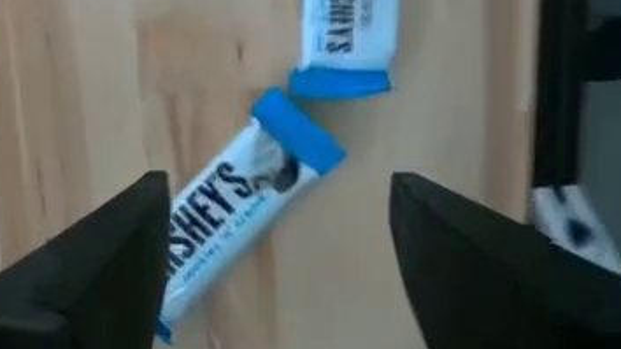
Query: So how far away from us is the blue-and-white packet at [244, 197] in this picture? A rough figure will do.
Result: approx. 185 millimeters
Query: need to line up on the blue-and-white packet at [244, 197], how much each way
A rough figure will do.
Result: 6 millimeters to the left, 39 millimeters down
